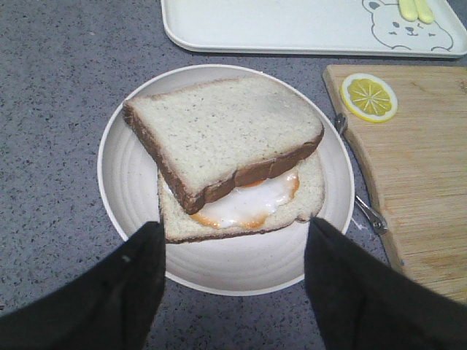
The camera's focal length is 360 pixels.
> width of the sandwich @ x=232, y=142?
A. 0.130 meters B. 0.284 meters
A
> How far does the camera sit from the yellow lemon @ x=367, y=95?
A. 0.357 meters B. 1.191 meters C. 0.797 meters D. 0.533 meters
A
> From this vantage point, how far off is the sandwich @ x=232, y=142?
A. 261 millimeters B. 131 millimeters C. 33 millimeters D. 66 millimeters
A
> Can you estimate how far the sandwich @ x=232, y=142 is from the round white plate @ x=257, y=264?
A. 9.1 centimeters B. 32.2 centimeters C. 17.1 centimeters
A
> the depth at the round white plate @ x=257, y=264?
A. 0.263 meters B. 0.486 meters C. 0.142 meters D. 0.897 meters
A
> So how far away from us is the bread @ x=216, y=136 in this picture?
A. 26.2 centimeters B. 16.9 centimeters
A
